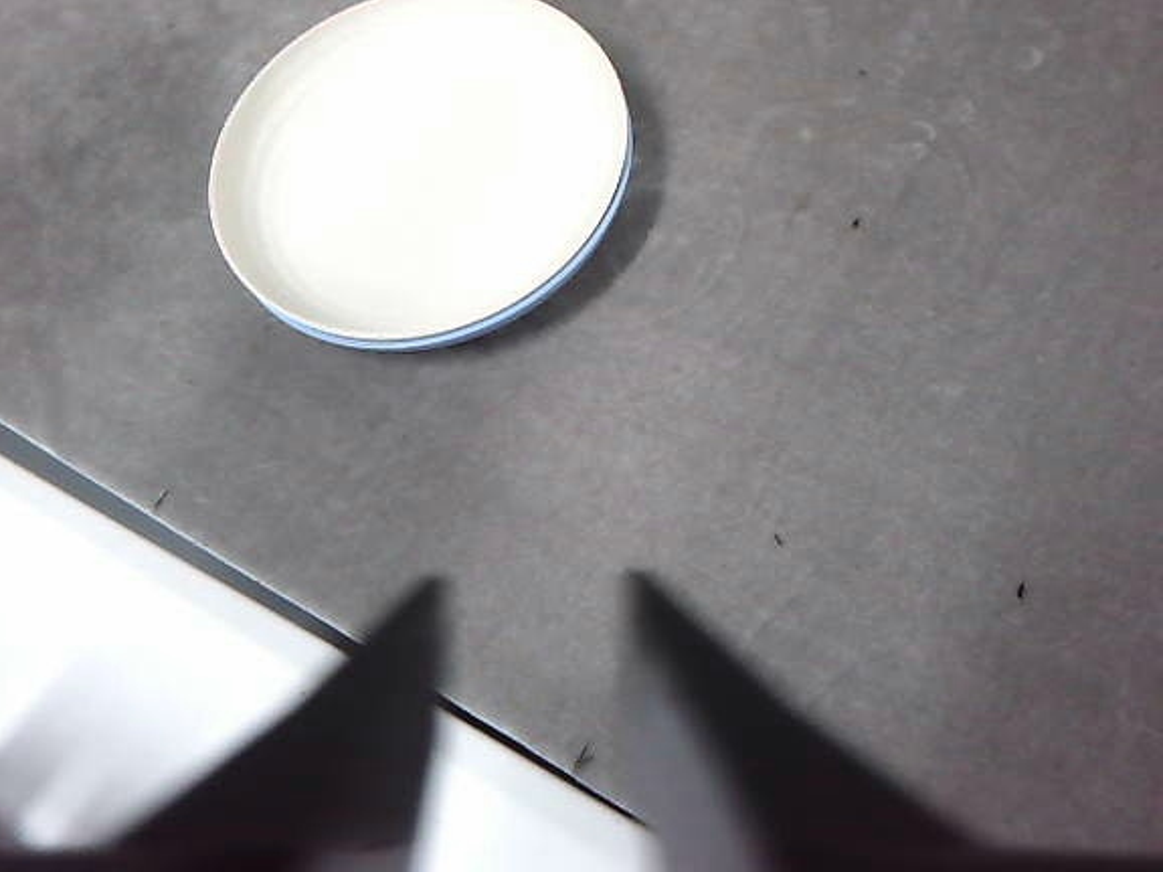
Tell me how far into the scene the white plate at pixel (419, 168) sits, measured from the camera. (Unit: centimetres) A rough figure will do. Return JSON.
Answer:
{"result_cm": 46}
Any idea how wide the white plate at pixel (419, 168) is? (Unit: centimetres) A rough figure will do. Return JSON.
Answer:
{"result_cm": 20}
